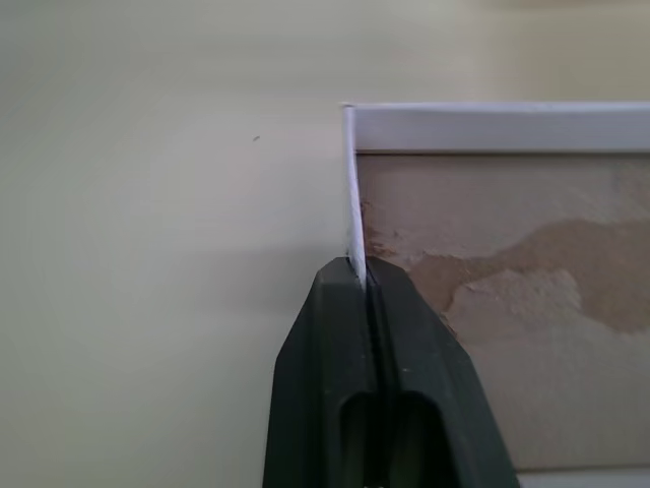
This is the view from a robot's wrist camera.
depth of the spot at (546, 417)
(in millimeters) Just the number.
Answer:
95
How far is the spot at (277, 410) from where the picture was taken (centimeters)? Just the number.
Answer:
6.0
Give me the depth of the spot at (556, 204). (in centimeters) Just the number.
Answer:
11.1
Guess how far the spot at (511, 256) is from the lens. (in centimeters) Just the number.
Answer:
10.5
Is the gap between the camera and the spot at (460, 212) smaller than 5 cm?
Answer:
no
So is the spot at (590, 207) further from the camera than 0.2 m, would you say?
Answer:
no
